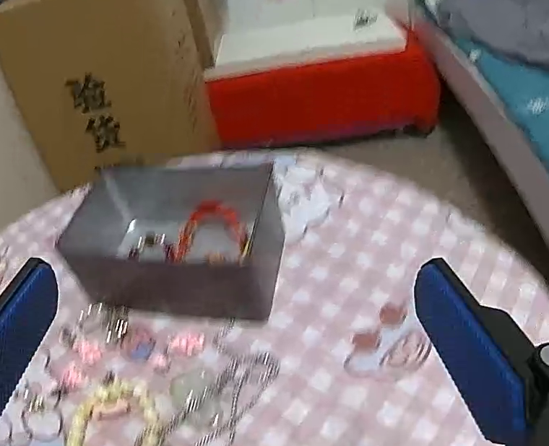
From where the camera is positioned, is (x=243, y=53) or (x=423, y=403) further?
(x=243, y=53)

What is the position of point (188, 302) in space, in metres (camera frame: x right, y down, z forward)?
(-0.056, 0.055, 0.295)

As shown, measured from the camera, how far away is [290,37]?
4.698 feet

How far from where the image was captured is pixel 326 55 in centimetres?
134.2

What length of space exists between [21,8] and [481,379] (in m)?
1.084

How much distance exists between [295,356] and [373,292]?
2.75 inches

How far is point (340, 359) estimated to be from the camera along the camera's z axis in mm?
273

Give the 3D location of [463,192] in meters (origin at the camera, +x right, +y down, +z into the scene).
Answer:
(0.596, -0.077, 1.322)

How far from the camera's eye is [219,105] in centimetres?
139.8

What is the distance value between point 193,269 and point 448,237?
191 mm

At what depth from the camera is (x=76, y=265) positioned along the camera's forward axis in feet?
0.952

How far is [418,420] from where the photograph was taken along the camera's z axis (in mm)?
234

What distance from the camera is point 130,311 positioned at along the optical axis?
321 mm

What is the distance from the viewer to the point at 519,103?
0.892 metres

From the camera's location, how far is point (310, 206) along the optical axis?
37.1 cm

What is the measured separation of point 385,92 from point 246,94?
1.501ft

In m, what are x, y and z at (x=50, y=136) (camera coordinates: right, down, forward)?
(-0.600, -0.217, 1.073)

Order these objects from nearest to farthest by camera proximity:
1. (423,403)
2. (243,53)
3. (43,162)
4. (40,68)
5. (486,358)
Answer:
(486,358)
(423,403)
(40,68)
(43,162)
(243,53)

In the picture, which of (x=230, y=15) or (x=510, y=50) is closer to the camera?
(x=510, y=50)

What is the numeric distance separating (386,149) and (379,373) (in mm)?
1357

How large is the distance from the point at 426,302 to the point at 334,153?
148.7cm

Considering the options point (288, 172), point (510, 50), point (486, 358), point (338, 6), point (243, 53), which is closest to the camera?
point (486, 358)

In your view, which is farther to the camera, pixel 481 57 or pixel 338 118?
pixel 338 118
